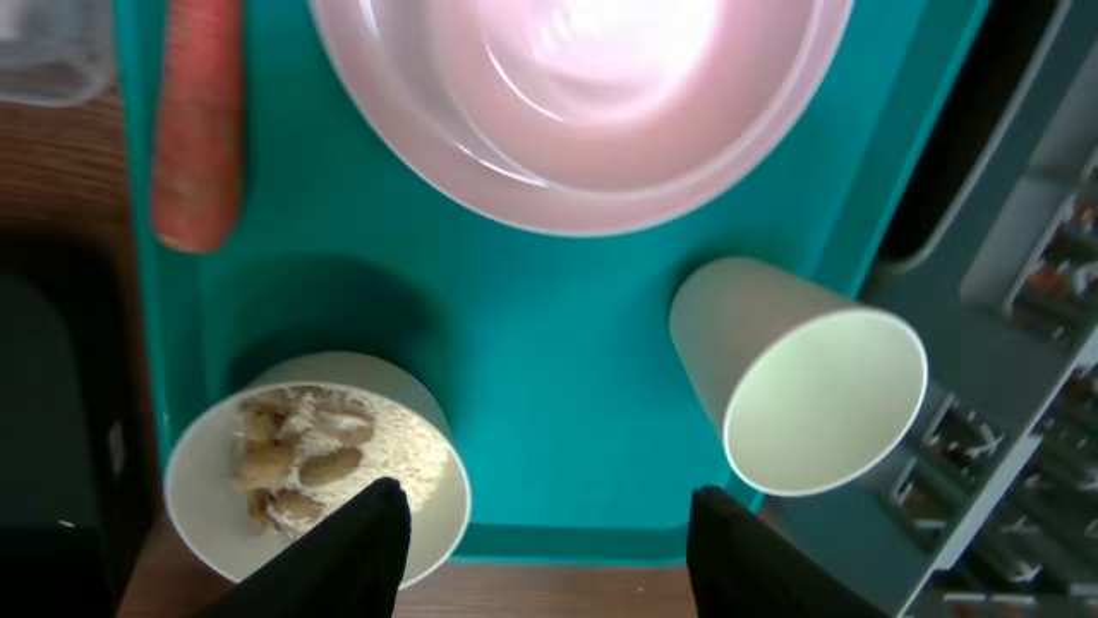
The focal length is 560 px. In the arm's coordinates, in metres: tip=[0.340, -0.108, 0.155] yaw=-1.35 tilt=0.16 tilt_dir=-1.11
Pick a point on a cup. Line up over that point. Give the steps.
Cup: at (807, 387)
Where the gripper would land: (493, 239)
Gap right in the image ≈ 0.126 m
Gap up in the image ≈ -0.052 m
Image right, in the arm's axes = (cos(yaw), sin(yaw)) = (cos(-1.35), sin(-1.35)) = (0.219, -0.976)
Image up, in the arm's axes = (-sin(yaw), cos(yaw)) = (0.976, 0.219)
Move = gap right × image right + gap up × image up = 0.126 × (0.219, -0.976) + (-0.052) × (0.976, 0.219) = (-0.023, -0.134) m
New position = tip + move = (0.340, -0.108) + (-0.023, -0.134) = (0.317, -0.242) m
Distance to move = √((-0.023)² + (-0.134)²) = 0.136 m
Lined up before moving (within 0.02 m)? 0.136 ≥ 0.02, so no
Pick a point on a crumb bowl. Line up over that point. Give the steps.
Crumb bowl: at (318, 472)
Where the gripper would land: (493, 239)
Gap right in the image ≈ -0.083 m
Gap up in the image ≈ -0.099 m
Image right, in the arm's axes = (cos(yaw), sin(yaw)) = (cos(-1.35), sin(-1.35)) = (0.219, -0.976)
Image up, in the arm's axes = (-sin(yaw), cos(yaw)) = (0.976, 0.219)
Move = gap right × image right + gap up × image up = -0.083 × (0.219, -0.976) + (-0.099) × (0.976, 0.219) = (-0.115, 0.059) m
New position = tip + move = (0.340, -0.108) + (-0.115, 0.059) = (0.225, -0.049) m
Distance to move = √((-0.115)² + 0.059²) = 0.129 m
Lined up before moving (within 0.02 m)? 0.129 ≥ 0.02, so no
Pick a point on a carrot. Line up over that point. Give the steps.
Carrot: at (196, 119)
Where the gripper would land: (493, 239)
Gap right in the image ≈ -0.098 m
Gap up in the image ≈ 0.052 m
Image right, in the arm's axes = (cos(yaw), sin(yaw)) = (cos(-1.35), sin(-1.35)) = (0.219, -0.976)
Image up, in the arm's axes = (-sin(yaw), cos(yaw)) = (0.976, 0.219)
Move = gap right × image right + gap up × image up = -0.098 × (0.219, -0.976) + 0.052 × (0.976, 0.219) = (0.029, 0.107) m
New position = tip + move = (0.340, -0.108) + (0.029, 0.107) = (0.369, -0.001) m
Distance to move = √(0.029² + 0.107²) = 0.111 m
Lined up before moving (within 0.02 m)? 0.111 ≥ 0.02, so no
